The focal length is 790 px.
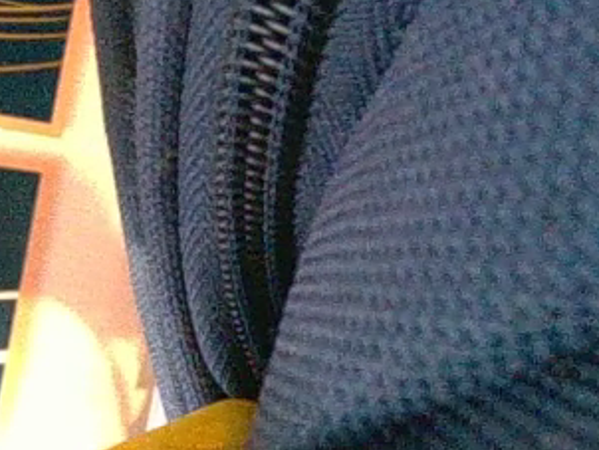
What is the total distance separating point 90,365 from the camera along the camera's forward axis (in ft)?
2.336

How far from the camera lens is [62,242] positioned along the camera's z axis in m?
0.676

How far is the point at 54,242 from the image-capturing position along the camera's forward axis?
0.673 m

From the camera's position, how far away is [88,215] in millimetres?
682

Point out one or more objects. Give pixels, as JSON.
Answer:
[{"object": "student bag", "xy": [574, 163]}]

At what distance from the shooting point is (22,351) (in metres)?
0.681

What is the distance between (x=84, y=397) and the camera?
2.351 ft

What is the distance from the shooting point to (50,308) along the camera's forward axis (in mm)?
684

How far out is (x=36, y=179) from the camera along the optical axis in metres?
0.654
